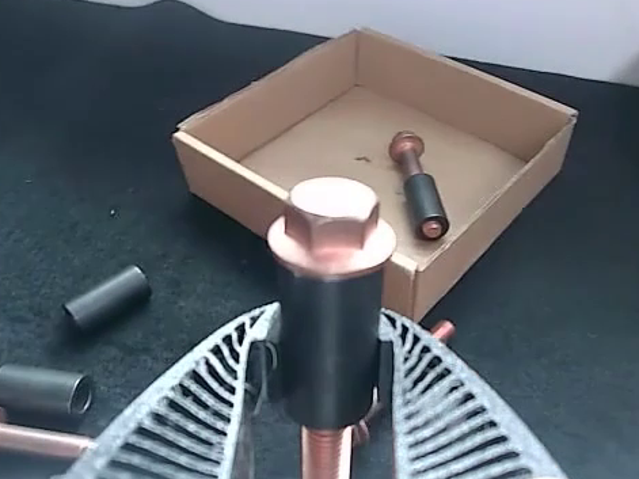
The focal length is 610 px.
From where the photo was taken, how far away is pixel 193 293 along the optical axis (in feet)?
0.988

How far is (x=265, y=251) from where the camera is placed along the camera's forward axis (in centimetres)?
32.0

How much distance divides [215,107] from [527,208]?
18.5 cm

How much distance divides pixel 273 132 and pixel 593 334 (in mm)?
222

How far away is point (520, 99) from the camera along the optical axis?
345mm

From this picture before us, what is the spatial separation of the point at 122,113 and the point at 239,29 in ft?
0.479

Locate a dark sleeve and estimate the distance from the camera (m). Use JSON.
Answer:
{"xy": [331, 297], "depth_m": 0.110}

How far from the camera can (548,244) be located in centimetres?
31.6

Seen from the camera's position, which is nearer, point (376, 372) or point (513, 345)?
point (376, 372)

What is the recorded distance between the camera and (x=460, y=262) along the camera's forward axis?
294 millimetres

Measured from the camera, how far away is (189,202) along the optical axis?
1.151 feet

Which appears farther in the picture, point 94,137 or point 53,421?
point 94,137

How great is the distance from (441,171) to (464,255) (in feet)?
0.263

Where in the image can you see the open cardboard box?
[282, 182]

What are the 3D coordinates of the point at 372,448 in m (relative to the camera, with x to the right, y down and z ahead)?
(0.021, 0.081, 0.238)

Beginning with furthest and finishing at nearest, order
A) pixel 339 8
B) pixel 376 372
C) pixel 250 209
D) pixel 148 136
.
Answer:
pixel 339 8
pixel 148 136
pixel 250 209
pixel 376 372

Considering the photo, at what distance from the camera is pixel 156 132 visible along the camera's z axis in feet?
1.330

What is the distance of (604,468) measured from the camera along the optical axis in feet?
0.749

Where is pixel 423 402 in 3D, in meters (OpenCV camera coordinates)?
(0.017, 0.027, 0.101)
